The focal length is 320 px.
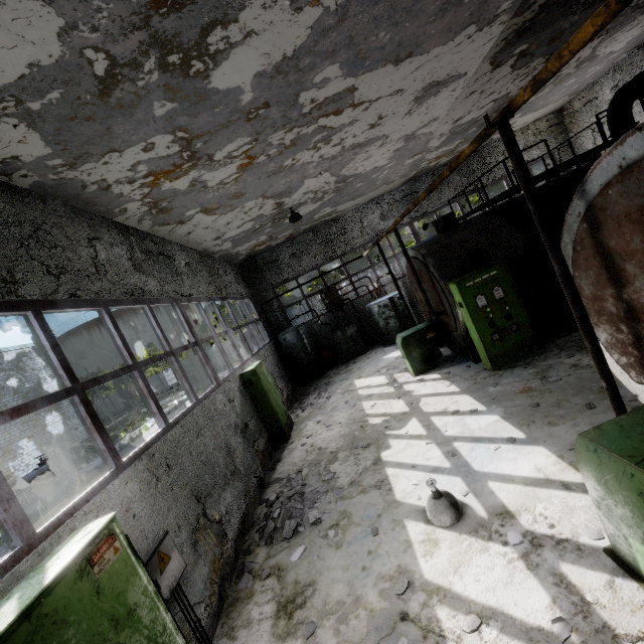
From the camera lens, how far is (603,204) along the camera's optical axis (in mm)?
3303

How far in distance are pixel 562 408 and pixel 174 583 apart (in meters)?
6.54

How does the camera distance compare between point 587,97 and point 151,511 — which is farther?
point 587,97

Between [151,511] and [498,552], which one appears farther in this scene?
[151,511]

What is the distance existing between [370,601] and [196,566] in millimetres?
2543

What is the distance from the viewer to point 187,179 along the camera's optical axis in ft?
21.7

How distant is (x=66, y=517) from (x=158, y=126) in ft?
17.0

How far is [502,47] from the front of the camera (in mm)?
7367

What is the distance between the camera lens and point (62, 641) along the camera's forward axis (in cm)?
242

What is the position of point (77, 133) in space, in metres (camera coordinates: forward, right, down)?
(4.29, -3.25, -2.51)

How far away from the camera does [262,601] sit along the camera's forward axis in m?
4.61

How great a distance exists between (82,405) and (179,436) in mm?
1902

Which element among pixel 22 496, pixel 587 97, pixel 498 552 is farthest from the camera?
pixel 22 496

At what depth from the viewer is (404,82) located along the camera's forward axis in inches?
269

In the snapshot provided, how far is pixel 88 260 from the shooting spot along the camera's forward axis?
545 cm

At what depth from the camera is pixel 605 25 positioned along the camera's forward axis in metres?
2.30

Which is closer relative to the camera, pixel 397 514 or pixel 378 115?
pixel 397 514

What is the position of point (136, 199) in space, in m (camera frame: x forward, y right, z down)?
(6.47, -3.73, -2.46)

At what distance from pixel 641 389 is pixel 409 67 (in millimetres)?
6741

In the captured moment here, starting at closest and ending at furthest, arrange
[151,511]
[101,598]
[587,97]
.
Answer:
[101,598]
[151,511]
[587,97]

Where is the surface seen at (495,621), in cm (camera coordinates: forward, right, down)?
(313, 169, 291)

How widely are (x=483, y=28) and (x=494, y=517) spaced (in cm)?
857

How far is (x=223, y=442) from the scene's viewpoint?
7.05m
